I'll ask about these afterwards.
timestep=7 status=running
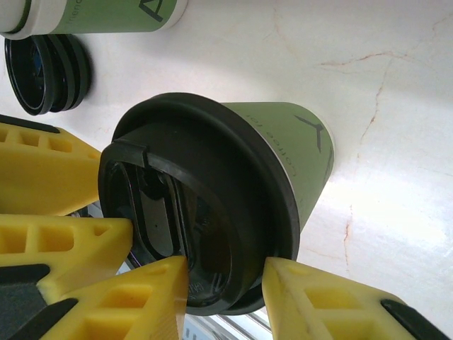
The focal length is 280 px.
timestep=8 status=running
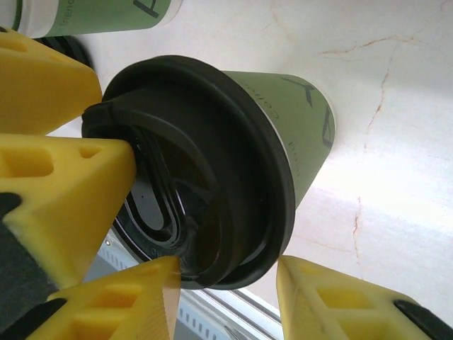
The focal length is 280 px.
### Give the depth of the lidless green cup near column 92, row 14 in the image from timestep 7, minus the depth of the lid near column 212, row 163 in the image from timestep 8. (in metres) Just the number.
0.08

